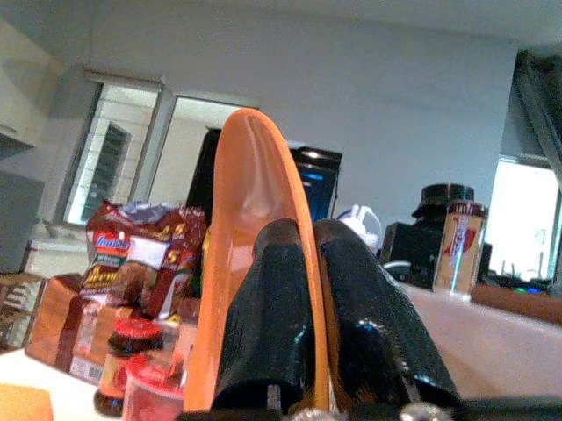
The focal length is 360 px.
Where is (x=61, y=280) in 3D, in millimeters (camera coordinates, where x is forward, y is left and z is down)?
(552, 345, 115)

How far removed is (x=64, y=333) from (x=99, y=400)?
13.0 cm

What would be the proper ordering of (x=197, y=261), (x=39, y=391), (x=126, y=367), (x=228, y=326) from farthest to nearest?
1. (x=197, y=261)
2. (x=126, y=367)
3. (x=39, y=391)
4. (x=228, y=326)

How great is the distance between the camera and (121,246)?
53.6cm

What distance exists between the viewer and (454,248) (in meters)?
0.479

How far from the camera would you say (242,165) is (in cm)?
16.7

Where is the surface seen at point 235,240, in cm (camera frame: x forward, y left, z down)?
(19.5, 2.5, 1.9)

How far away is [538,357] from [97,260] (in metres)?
0.551

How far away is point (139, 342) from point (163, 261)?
11.1cm

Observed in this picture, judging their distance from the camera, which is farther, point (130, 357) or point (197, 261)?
point (197, 261)

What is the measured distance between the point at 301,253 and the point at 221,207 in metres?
0.134

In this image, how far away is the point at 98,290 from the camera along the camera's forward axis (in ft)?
1.721

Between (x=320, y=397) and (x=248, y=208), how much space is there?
0.123m

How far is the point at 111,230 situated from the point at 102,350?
0.570 ft

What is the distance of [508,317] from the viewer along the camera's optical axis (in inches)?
7.04

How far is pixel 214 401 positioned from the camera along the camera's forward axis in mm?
62

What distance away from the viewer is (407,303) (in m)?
0.065

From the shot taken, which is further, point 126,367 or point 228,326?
point 126,367

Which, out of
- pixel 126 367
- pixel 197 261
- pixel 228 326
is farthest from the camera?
pixel 197 261

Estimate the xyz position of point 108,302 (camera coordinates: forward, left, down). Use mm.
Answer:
(520, 255, 141)

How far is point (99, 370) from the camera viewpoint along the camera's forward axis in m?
0.488

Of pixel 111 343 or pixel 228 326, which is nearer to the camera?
pixel 228 326

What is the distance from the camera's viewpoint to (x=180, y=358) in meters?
0.372
